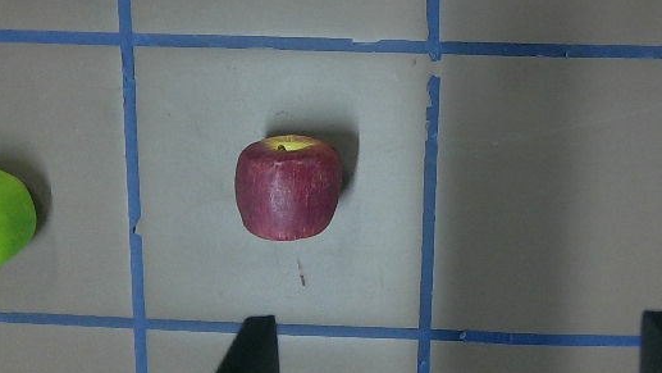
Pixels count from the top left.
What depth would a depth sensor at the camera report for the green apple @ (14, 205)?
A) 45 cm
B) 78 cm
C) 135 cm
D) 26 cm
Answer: A) 45 cm
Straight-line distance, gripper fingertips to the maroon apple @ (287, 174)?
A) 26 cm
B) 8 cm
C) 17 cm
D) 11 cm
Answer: A) 26 cm
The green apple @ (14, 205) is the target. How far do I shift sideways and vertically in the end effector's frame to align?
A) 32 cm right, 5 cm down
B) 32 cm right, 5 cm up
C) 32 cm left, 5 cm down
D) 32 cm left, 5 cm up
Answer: C) 32 cm left, 5 cm down
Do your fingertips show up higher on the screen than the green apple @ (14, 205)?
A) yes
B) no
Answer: B) no
